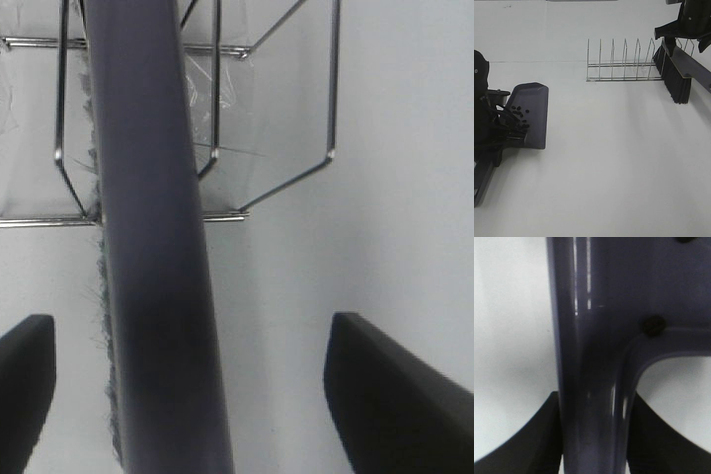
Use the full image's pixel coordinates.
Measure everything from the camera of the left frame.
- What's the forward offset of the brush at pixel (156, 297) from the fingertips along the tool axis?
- Approx. 0.020 meters.
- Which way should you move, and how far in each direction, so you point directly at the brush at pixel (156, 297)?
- Move the gripper 0.009 meters to the left and 0.003 meters up.
